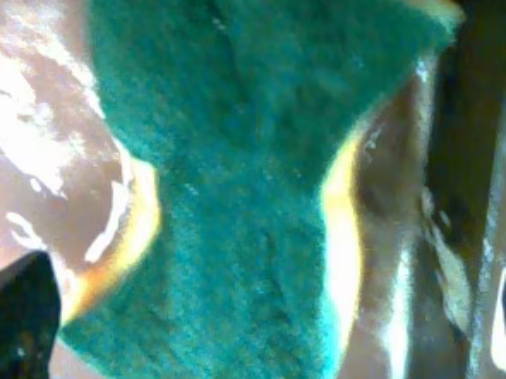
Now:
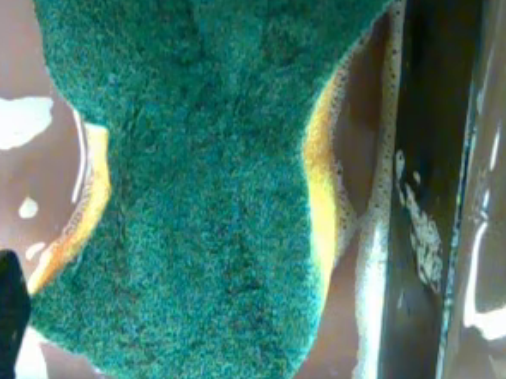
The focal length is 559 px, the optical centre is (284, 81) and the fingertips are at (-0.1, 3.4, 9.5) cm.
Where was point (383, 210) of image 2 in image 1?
[410, 249]
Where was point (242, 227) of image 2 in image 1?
[273, 263]
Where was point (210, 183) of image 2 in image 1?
[244, 221]
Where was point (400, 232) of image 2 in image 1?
[427, 270]
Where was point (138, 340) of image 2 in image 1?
[169, 369]
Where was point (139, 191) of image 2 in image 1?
[180, 226]
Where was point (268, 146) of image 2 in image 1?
[297, 188]
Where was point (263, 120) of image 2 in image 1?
[294, 163]
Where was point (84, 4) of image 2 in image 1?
[136, 51]
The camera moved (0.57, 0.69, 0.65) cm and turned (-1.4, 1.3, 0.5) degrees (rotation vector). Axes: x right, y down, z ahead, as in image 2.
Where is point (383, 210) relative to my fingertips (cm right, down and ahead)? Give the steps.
In image 1: (410, 249)
Lens distortion: small
Corrected for the turn = (410, 249) rotated by (1.4, -1.3, -0.5) degrees = (397, 232)
Disparity in y = 232 - 210 = 22 px
Pixels from centre = 232 - 81 = 151 px
Depth = (focal length * move down - pixels from centre * move ahead) / disparity = (559 * 0.69 - 151 * 0.65) / 22 = (385.71 - 98.15) / 22 = 287.56 / 22 = 13.1 cm
Right of the camera = (x - centre x) * depth / focal length = (383 - 284) * 13.1 / 559 = 2.3 cm
Down from the camera = (y - centre y) * depth / focal length = (210 - 81) * 13.1 / 559 = 3.0 cm
From the fingertips = (right, down, depth) - fingertips = (2.3, 3.0, 13.1) - (-0.1, 3.4, 9.5) = (2.4, -0.4, 3.6) cm
Between the fingers? no
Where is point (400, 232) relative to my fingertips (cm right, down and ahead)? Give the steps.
In image 1: (427, 270)
Lens distortion: small
Corrected for the turn = (427, 270) rotated by (1.4, -1.3, -0.5) degrees = (414, 253)
Disparity in y = 253 - 232 = 21 px
Pixels from centre = 253 - 81 = 172 px
Depth = (focal length * move down - pixels from centre * move ahead) / disparity = (559 * 0.69 - 172 * 0.65) / 21 = (385.71 - 111.8) / 21 = 273.91 / 21 = 13.0 cm
Right of the camera = (x - centre x) * depth / focal length = (400 - 284) * 13.0 / 559 = 2.7 cm
Down from the camera = (y - centre y) * depth / focal length = (232 - 81) * 13.0 / 559 = 3.5 cm
From the fingertips = (right, down, depth) - fingertips = (2.7, 3.5, 13.0) - (-0.1, 3.4, 9.5) = (2.8, 0.1, 3.5) cm
Between the fingers? no
